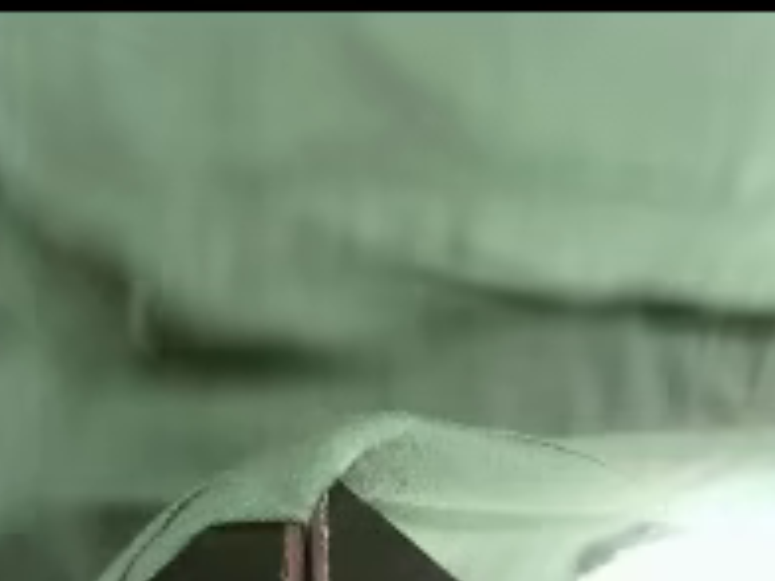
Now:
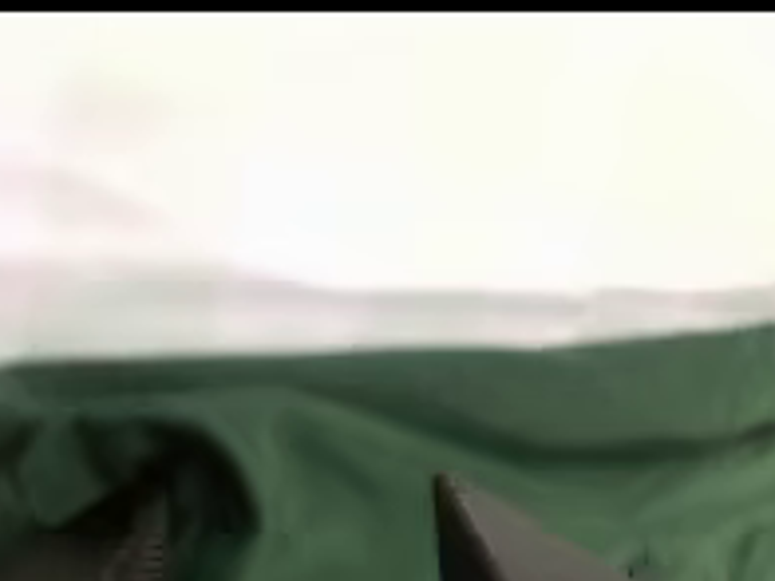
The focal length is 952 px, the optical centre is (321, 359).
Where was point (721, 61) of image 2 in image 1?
out of view
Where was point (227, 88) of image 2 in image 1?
out of view
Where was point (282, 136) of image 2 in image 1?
out of view
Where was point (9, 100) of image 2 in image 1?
out of view
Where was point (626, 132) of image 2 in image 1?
out of view
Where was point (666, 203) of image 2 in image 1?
out of view
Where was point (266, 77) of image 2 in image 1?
out of view
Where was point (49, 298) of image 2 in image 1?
out of view
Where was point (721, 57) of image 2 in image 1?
out of view
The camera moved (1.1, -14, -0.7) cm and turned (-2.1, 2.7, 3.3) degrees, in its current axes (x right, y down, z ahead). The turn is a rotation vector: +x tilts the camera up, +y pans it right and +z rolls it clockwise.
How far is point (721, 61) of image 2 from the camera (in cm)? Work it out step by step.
In image 1: out of view, so can't triangulate
Depth by eye: about 27.0 cm
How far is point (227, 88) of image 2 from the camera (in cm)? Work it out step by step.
In image 1: out of view, so can't triangulate
Depth by eye: about 18.1 cm
